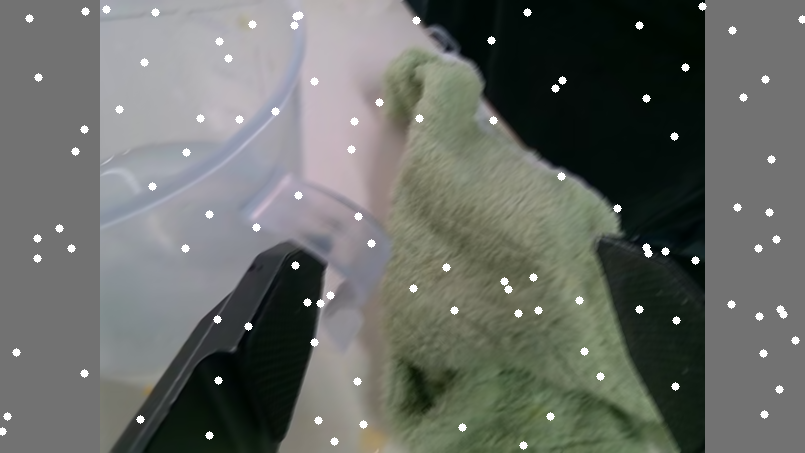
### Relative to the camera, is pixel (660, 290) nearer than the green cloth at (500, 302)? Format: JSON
{"value": true}

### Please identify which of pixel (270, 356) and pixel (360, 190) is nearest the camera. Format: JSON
{"value": "pixel (270, 356)"}

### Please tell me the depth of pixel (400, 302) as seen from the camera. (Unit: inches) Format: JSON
{"value_in": 5.4}

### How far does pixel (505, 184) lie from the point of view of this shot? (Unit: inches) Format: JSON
{"value_in": 5.8}

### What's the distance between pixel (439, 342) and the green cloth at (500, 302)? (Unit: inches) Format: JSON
{"value_in": 1.0}

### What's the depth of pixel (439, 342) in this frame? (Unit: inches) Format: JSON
{"value_in": 5.1}

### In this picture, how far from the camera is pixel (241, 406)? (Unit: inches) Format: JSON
{"value_in": 2.4}

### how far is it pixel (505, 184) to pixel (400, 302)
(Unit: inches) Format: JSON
{"value_in": 2.4}

